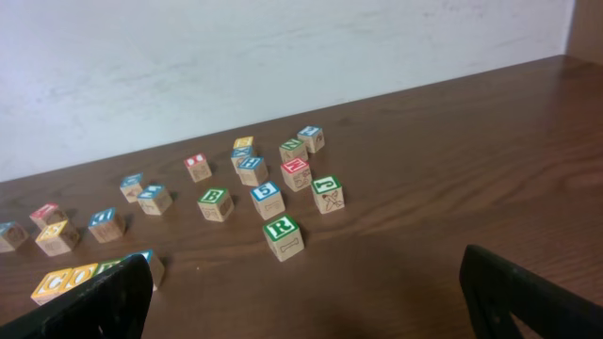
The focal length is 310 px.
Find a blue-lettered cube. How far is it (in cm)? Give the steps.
Location: (267, 197)
Edge pixels: (255, 206), (280, 194)
Size in pixels = √((280 - 255)² + (206 - 194)²) = 28 px
Physical size ≈ 3.3 cm
Depth = focal length × physical size / size in pixels = 310 × 3.3 / 28 = 36.5 cm
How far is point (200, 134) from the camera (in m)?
0.627
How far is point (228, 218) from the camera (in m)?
0.389
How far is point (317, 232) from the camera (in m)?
0.338
